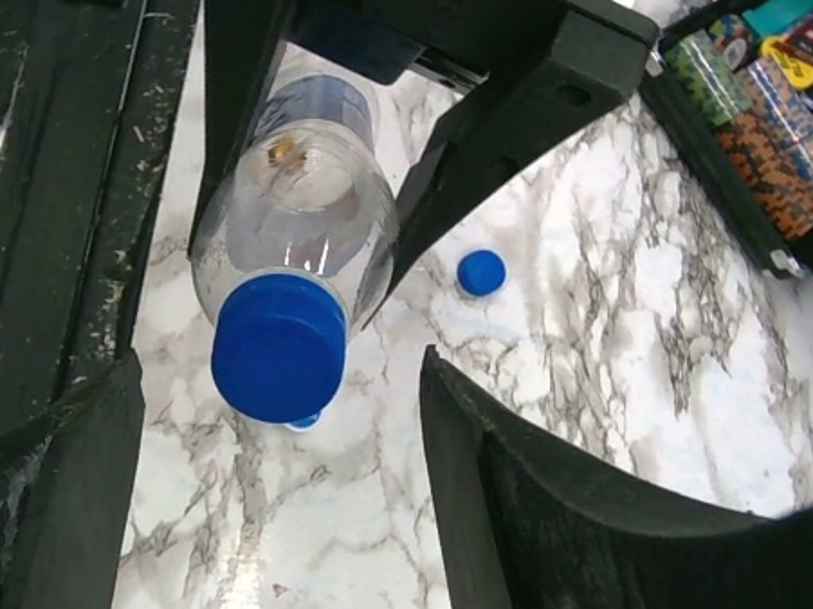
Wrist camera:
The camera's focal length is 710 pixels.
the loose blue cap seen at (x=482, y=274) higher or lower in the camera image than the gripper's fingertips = higher
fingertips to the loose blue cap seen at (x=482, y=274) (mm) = 341
